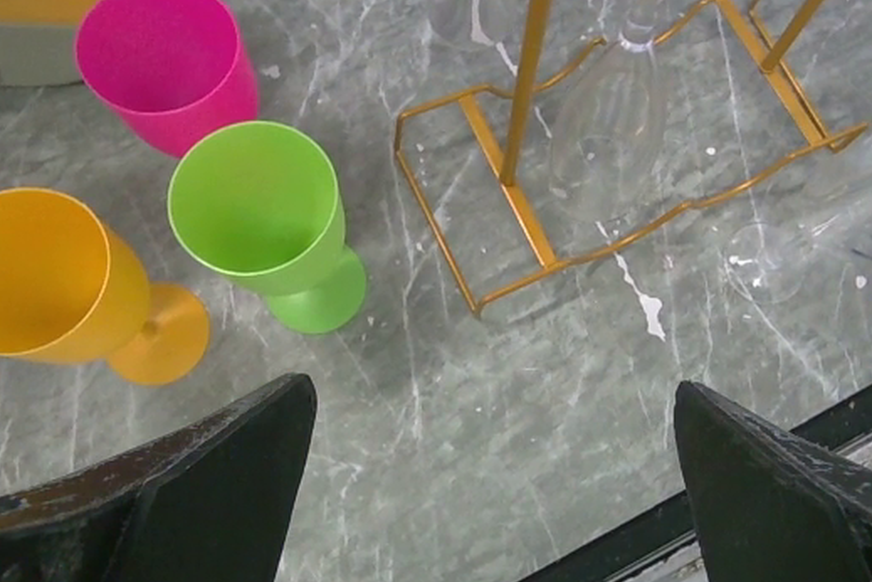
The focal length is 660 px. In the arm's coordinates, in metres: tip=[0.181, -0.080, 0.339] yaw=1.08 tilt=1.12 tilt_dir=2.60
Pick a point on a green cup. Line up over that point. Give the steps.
Green cup: pixel (254, 204)
Where the gripper would land: (455, 447)
Offset right in the picture ≈ -0.125 m
Offset up in the picture ≈ 0.135 m
Picture right, in the arm's axes = (cos(yaw), sin(yaw)) = (cos(1.08), sin(1.08)) = (0.471, 0.882)
Picture up, in the arm's axes = (-sin(yaw), cos(yaw)) = (-0.882, 0.471)
Move = offset right × picture right + offset up × picture up = -0.125 × (0.471, 0.882) + 0.135 × (-0.882, 0.471) = (-0.178, -0.047) m
Target = tip + move = (0.181, -0.080) + (-0.178, -0.047) = (0.003, -0.127) m
Distance to move = √((-0.178)² + (-0.047)²) = 0.184 m
Lined up already (within 0.02 m)? 0.184 ≥ 0.02, so no
